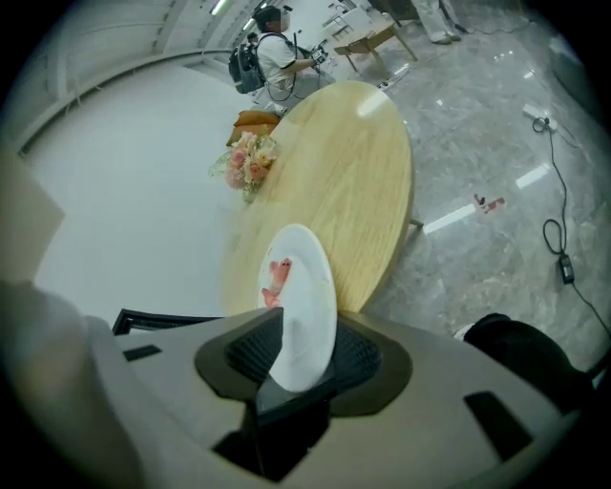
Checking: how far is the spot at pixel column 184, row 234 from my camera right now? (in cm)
roughly 73.0 centimeters
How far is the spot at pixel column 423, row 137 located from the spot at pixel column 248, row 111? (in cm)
roughly 177.4 centimeters
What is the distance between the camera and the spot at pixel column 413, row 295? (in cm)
roughly 56.0 centimeters
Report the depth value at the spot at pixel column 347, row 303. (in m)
roughly 0.092 meters
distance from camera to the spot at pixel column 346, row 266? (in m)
roughly 0.101 meters
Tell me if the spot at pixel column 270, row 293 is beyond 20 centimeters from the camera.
nope
